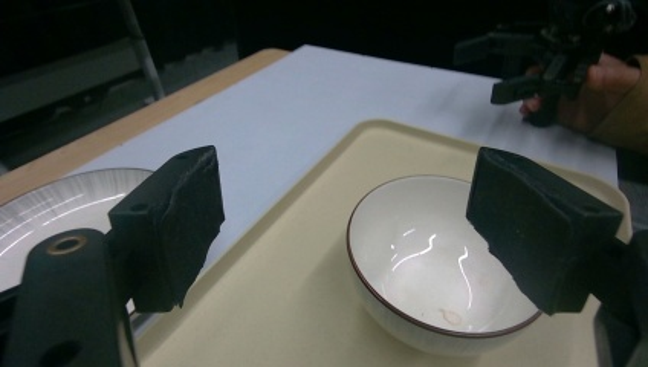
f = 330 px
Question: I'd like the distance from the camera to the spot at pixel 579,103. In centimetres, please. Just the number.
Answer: 35.8

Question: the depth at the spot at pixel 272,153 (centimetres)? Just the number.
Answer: 37.6

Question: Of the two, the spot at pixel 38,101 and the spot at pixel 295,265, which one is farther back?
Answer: spot at pixel 38,101

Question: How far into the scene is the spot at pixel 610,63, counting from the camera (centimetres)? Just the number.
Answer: 32.8

